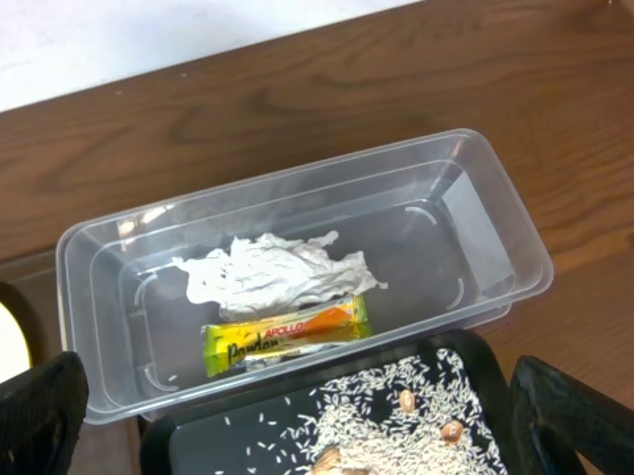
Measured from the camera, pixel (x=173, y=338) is 35.5 cm away.
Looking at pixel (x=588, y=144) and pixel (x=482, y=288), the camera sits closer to pixel (x=482, y=288).
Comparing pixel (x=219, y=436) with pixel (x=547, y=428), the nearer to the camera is pixel (x=547, y=428).
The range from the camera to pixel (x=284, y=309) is 35.8 cm.
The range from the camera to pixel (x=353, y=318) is 35.2 cm.
